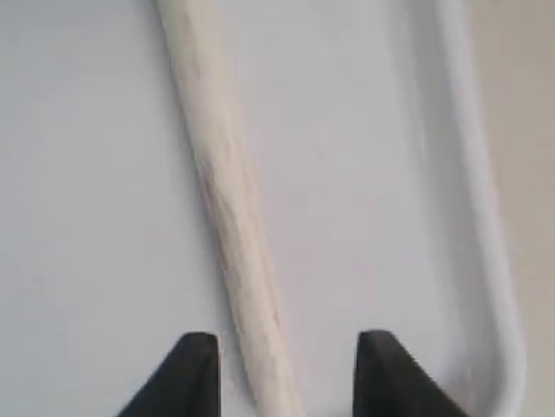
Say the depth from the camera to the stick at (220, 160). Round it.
20 cm
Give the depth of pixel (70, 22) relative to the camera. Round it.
20 cm
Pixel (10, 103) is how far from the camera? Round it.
20 cm
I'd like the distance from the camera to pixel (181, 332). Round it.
22 cm
